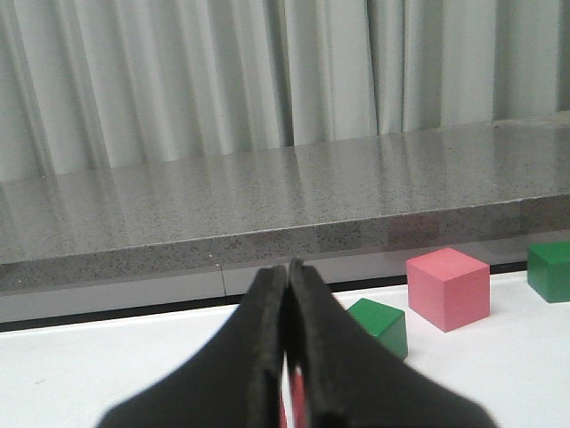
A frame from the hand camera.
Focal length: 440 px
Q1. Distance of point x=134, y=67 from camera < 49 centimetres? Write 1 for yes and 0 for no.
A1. 0

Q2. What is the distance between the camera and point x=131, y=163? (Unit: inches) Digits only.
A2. 47.5

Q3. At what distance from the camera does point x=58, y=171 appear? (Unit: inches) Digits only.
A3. 46.4

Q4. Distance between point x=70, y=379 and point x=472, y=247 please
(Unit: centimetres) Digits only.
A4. 48.8

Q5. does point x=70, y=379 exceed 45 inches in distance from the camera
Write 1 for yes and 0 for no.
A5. 0

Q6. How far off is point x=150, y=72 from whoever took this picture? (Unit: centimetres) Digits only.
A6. 112.7

